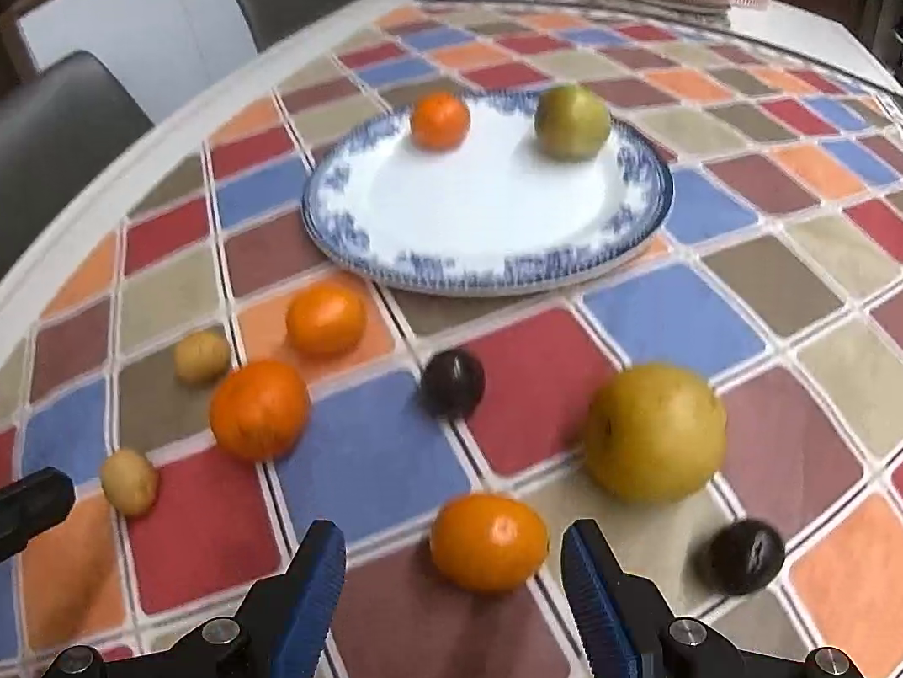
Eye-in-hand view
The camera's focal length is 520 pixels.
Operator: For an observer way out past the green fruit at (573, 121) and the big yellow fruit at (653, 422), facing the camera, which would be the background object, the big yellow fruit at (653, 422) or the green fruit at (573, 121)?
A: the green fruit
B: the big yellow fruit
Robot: B
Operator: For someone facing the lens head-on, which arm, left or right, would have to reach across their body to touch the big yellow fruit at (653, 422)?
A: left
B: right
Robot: B
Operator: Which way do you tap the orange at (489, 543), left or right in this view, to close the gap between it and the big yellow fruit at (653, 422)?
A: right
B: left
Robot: A
